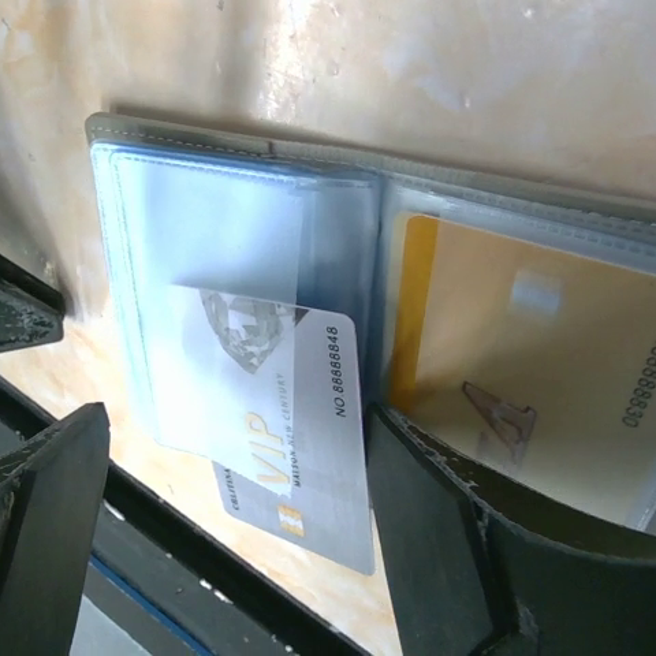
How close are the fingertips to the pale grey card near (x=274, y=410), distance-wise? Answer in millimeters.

13 mm.

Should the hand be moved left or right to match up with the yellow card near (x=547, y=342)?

Right.

